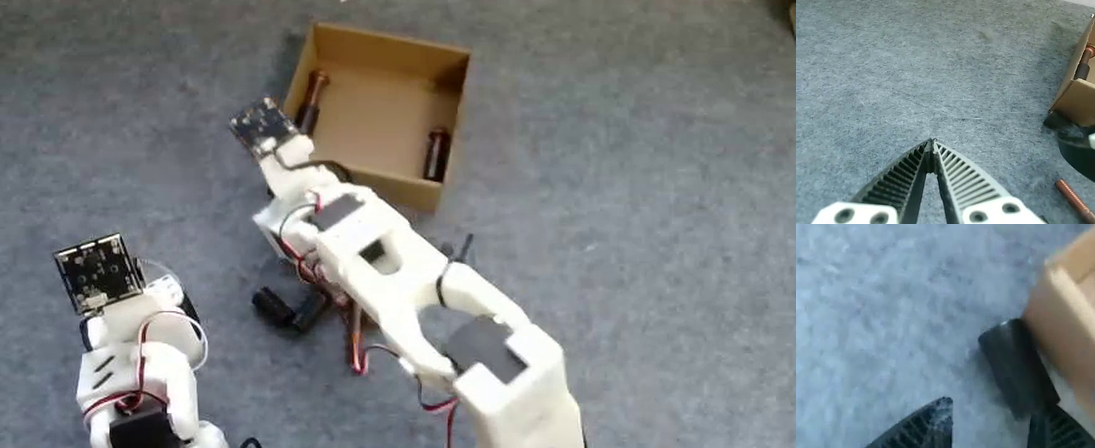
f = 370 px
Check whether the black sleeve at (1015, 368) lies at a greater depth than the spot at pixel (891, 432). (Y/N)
Y.
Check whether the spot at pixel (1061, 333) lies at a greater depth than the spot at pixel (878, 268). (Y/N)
N.
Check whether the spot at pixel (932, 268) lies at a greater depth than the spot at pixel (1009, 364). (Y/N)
Y.
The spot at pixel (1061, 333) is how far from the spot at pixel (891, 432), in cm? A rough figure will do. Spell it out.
Six centimetres.
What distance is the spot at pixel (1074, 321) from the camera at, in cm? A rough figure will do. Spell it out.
Ten centimetres.
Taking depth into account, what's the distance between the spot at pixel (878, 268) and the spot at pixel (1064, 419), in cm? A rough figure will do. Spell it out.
Nine centimetres.
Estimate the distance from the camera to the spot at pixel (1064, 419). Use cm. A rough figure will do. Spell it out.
Eleven centimetres.
